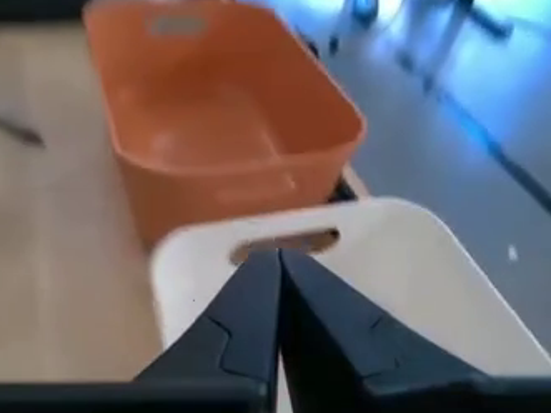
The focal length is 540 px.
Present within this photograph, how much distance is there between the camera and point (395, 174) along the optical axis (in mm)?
1795

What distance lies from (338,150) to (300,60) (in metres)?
0.113

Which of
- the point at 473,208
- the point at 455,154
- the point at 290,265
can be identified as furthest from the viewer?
the point at 455,154

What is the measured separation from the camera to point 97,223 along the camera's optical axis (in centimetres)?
33.1

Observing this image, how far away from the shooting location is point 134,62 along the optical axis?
0.410 m

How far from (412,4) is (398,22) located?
12.04 inches

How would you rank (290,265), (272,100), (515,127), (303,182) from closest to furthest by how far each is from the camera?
(290,265), (303,182), (272,100), (515,127)

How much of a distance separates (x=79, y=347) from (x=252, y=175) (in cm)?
12.4

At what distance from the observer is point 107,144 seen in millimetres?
388

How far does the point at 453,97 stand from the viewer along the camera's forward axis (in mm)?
2232

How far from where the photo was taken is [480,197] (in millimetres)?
1793

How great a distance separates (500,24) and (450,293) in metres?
2.959

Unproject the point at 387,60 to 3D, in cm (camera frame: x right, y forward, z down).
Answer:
(48.3, 237.2, -63.9)

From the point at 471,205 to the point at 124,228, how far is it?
158.9 cm

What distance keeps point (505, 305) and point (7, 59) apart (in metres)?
0.427

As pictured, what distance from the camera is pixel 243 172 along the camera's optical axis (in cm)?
27.6

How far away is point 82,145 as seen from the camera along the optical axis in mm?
382

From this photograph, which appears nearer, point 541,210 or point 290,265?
point 290,265

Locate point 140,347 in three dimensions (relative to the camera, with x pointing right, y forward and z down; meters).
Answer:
(-0.070, 0.277, 0.072)

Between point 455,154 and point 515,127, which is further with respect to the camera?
point 515,127

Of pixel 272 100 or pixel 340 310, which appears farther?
pixel 272 100

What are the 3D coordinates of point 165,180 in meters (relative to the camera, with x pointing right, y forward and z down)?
(-0.055, 0.267, -0.013)

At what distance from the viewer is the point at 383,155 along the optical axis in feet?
6.104
